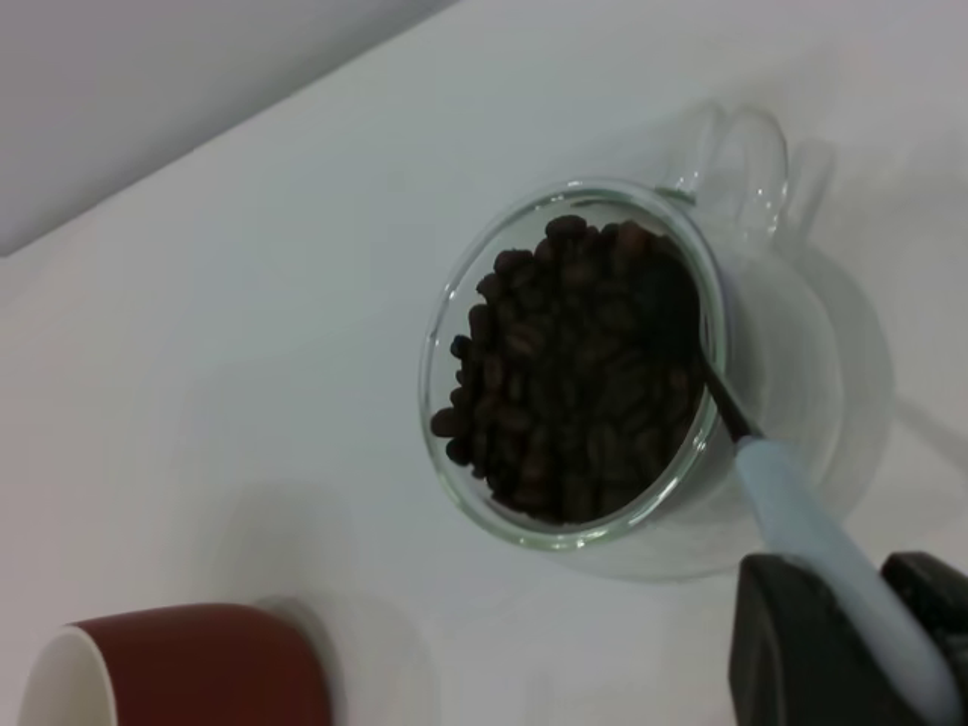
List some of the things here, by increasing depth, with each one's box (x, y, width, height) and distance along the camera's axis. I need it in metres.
brown coffee bean: [563, 473, 33, 50], 0.209 m
brown coffee bean: [561, 259, 38, 31], 0.221 m
brown coffee bean: [495, 405, 37, 29], 0.225 m
brown coffee bean: [507, 371, 19, 33], 0.226 m
brown coffee bean: [505, 322, 41, 38], 0.226 m
brown coffee bean: [445, 439, 27, 27], 0.229 m
brown coffee bean: [544, 215, 43, 24], 0.229 m
brown coffee bean: [482, 354, 23, 38], 0.229 m
brown coffee bean: [430, 408, 40, 31], 0.230 m
brown coffee bean: [449, 386, 24, 22], 0.232 m
brown coffee bean: [496, 298, 24, 32], 0.232 m
brown coffee bean: [534, 239, 21, 27], 0.232 m
brown coffee bean: [476, 272, 28, 29], 0.236 m
brown coffee bean: [469, 304, 24, 41], 0.236 m
brown coffee bean: [493, 250, 39, 25], 0.236 m
brown coffee bean: [449, 334, 21, 26], 0.237 m
clear glass cup: [419, 104, 420, 475], 0.280 m
red mug: [18, 603, 312, 123], 0.319 m

